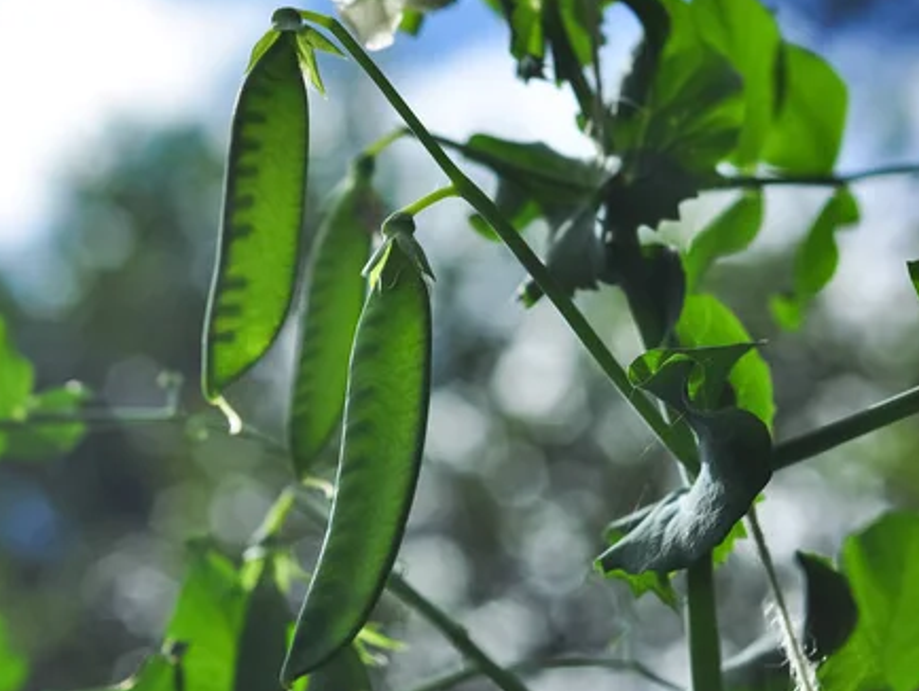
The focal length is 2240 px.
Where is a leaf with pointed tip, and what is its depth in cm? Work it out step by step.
Location: (718, 463)
Opposite edges: (674, 571), (718, 346)
Span in the image = sqrt((718 - 674)^2 + (571 - 346)^2) = 229 px
Physical span ≈ 3.3 cm
Distance = focal length * physical span / span in the image = 2240 * 3.3 / 229 = 32.3 cm
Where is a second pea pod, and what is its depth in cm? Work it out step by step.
Location: (371, 454)
Opposite edges: (325, 662), (409, 217)
Span in the image = sqrt((409 - 325)^2 + (662 - 217)^2) = 453 px
Physical span ≈ 6.5 cm
Distance = focal length * physical span / span in the image = 2240 * 6.5 / 453 = 32.1 cm
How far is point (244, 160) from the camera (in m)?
0.356
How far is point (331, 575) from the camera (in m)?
0.319
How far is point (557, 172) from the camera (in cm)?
40.1
